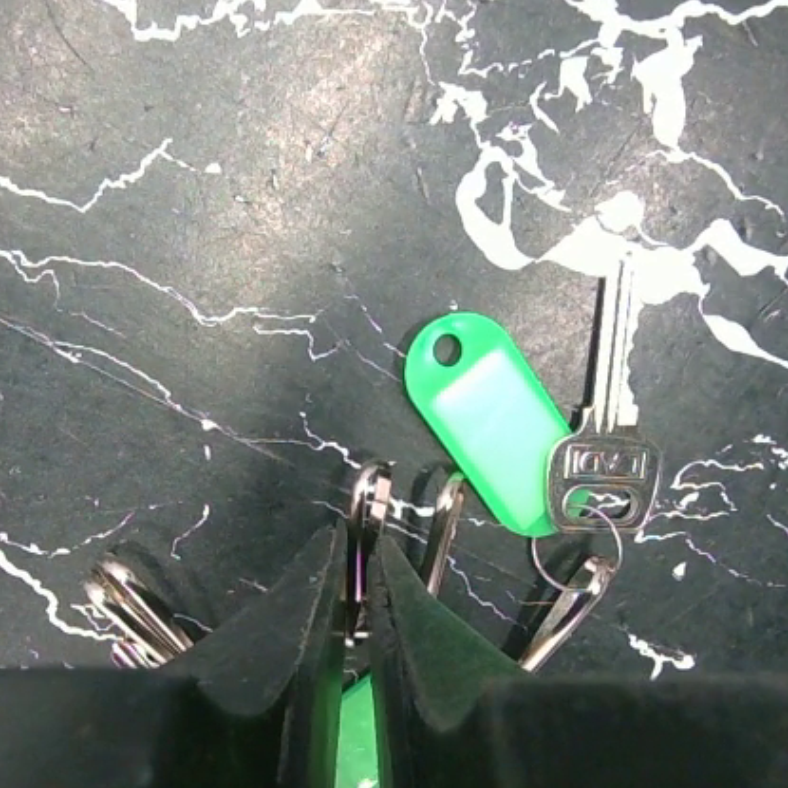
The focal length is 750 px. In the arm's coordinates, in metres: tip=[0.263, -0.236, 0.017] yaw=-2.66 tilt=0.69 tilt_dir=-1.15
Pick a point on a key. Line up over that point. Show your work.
Key: at (602, 468)
Where the gripper would land: (349, 545)
Offset right in the picture ≈ 0.050 m
Offset up in the picture ≈ 0.017 m
Picture right, in the arm's axes = (cos(yaw), sin(yaw)) = (cos(-2.66), sin(-2.66)) = (-0.886, -0.463)
Picture up, in the arm's axes = (-sin(yaw), cos(yaw)) = (0.463, -0.886)
Move = offset right * picture right + offset up * picture up = 0.050 * (-0.886, -0.463) + 0.017 * (0.463, -0.886) = (-0.036, -0.038) m
Target = tip + move = (0.263, -0.236) + (-0.036, -0.038) = (0.227, -0.274) m
Distance to move = sqrt((-0.036)^2 + (-0.038)^2) = 0.052 m
Lined up already (within 0.02 m)? 0.052 >= 0.02, so no
